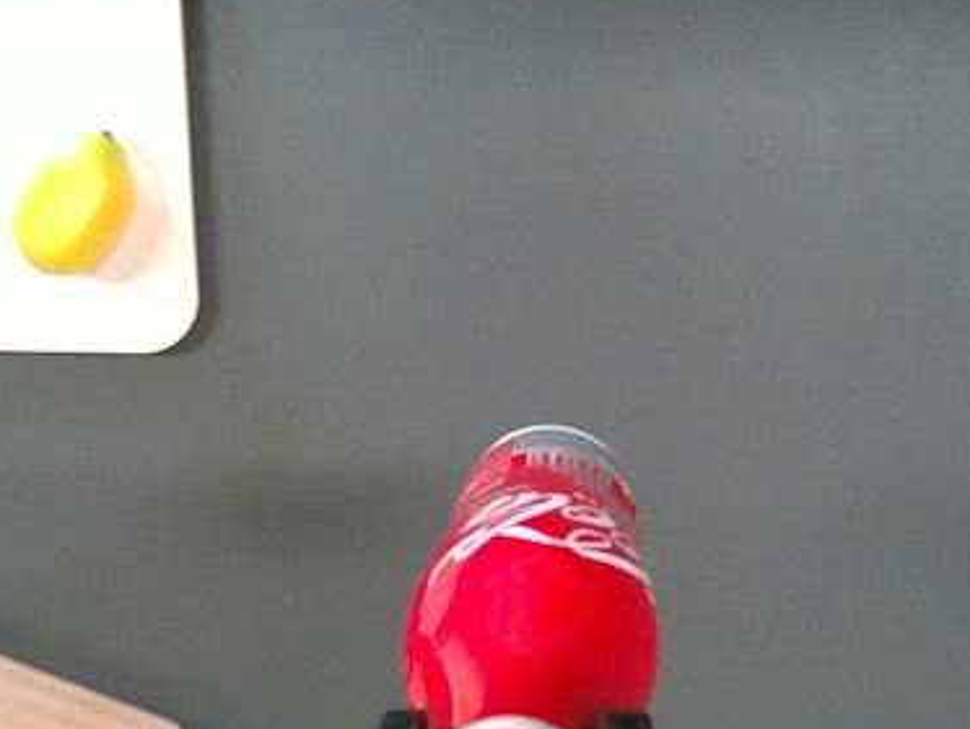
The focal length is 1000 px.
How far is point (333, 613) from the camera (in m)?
0.630
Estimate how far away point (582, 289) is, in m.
0.588
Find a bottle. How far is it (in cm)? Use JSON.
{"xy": [532, 642], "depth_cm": 15.8}
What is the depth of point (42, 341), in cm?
59.5
